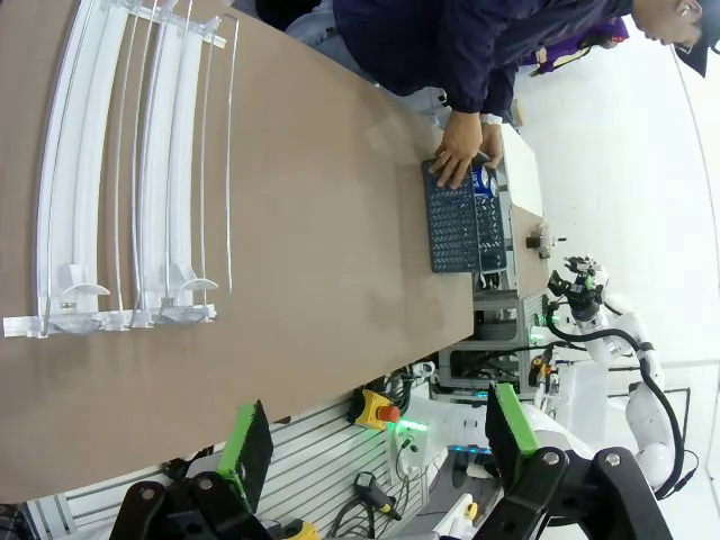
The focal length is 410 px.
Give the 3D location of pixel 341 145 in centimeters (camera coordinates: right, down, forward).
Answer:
(-4.8, -25.5, 68.4)

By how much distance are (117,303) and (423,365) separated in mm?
923

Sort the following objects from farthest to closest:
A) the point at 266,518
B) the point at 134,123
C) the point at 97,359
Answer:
the point at 266,518 → the point at 134,123 → the point at 97,359

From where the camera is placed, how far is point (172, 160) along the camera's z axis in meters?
0.410

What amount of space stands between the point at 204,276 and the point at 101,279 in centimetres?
12.9

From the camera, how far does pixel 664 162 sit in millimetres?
3274

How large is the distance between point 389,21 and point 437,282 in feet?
2.001

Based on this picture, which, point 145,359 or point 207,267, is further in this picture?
point 207,267

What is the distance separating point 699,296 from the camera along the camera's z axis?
3.207 metres

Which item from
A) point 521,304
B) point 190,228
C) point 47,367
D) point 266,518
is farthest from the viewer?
point 521,304

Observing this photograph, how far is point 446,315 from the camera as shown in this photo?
1025 mm

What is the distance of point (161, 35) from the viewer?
379 mm

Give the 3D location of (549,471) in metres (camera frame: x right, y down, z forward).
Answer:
(0.050, 0.050, 0.097)

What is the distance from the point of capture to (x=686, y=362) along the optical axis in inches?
130.27

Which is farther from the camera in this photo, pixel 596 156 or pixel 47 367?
pixel 596 156

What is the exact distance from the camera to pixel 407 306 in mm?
856

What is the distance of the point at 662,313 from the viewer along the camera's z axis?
3.458 metres

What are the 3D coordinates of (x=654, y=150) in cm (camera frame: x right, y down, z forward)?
(296.1, -145.5, 331.6)

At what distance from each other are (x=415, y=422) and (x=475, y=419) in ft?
0.535

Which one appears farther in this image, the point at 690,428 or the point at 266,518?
the point at 690,428

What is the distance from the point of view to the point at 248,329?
1.653ft

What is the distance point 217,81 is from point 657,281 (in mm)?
4367

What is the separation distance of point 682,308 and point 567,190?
69.85 inches
